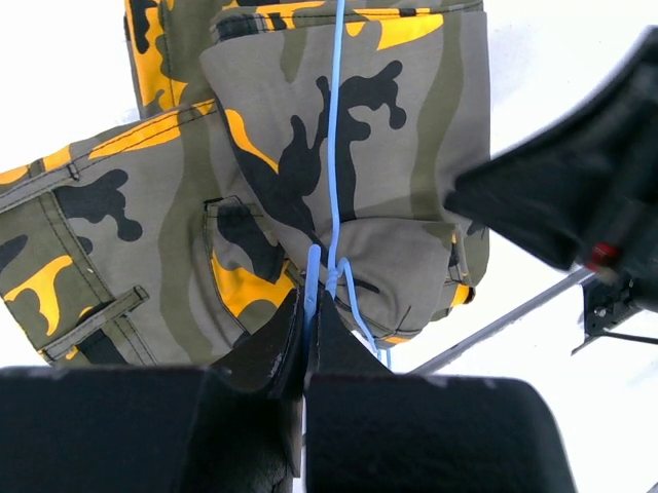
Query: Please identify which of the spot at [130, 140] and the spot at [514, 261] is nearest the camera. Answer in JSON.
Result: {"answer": "spot at [130, 140]"}
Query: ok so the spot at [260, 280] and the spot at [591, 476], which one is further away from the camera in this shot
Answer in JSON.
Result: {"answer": "spot at [591, 476]"}
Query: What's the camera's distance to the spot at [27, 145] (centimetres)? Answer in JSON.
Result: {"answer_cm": 23.0}
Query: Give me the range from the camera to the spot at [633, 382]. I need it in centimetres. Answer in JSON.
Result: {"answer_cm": 61.5}
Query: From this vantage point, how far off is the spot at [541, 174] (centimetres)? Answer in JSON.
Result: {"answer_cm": 19.6}
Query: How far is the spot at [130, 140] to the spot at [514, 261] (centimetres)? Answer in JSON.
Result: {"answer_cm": 38.1}
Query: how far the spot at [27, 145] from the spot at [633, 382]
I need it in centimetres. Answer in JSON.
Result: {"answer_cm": 79.8}
